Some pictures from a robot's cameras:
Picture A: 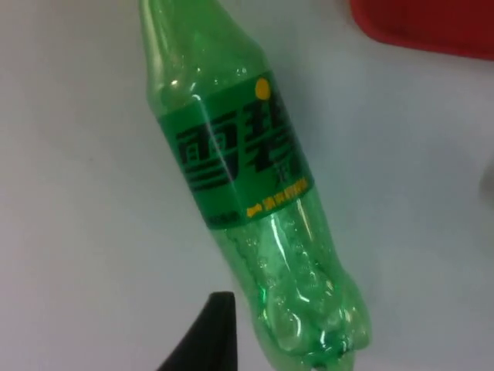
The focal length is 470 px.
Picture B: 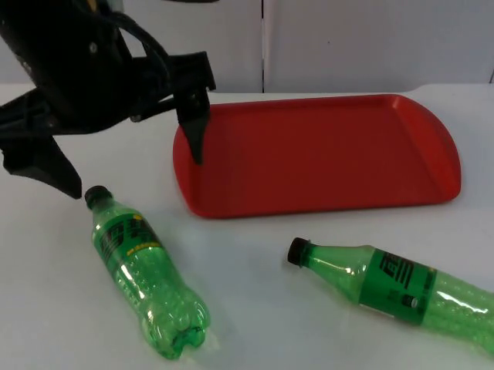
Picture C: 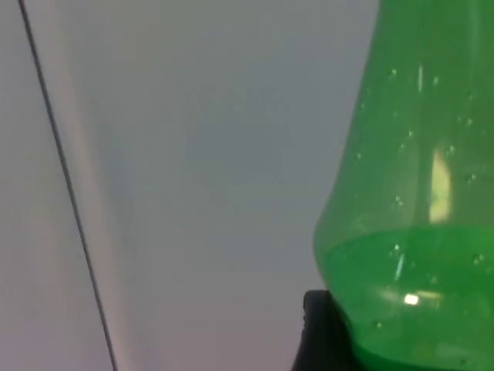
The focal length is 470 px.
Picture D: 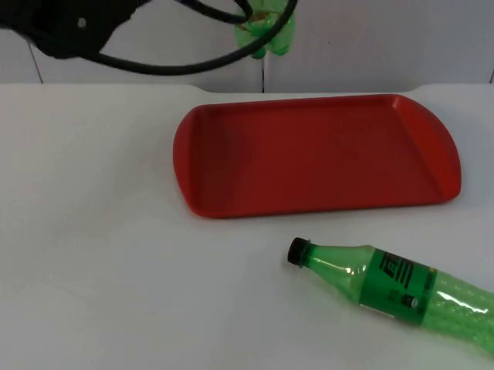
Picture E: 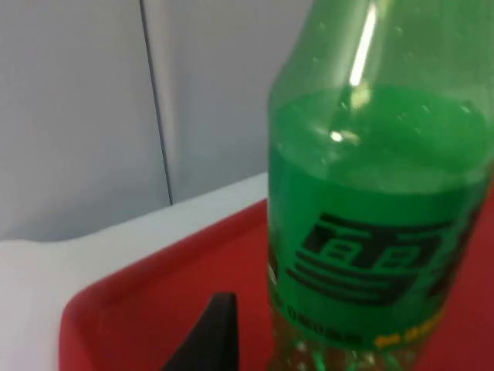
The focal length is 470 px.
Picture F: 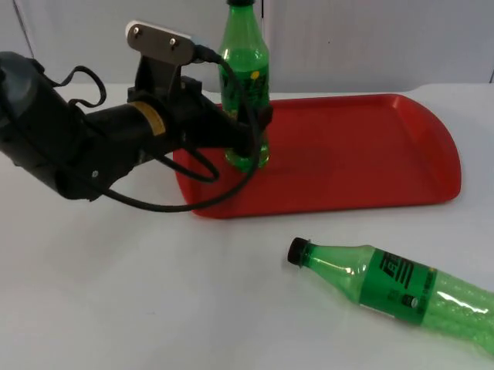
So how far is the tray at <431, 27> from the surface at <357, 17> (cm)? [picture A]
4.8 centimetres

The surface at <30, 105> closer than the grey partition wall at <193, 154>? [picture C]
yes

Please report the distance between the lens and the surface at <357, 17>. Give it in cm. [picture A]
26.0 centimetres

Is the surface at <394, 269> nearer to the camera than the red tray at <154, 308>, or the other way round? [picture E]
the surface at <394, 269>

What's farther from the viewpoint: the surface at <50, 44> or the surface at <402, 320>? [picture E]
the surface at <50, 44>

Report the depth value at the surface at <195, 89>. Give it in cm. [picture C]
35.4 centimetres

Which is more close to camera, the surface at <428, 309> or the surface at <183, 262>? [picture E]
the surface at <428, 309>

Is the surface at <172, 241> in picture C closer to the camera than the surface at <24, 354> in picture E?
no

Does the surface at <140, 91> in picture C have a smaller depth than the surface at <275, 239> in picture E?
no

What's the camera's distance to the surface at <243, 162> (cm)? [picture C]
37.0 centimetres

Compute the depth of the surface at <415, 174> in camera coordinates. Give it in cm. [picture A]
29.1 centimetres

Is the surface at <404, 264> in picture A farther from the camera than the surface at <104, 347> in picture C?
no

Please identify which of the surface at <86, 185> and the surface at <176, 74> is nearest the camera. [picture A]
the surface at <176, 74>

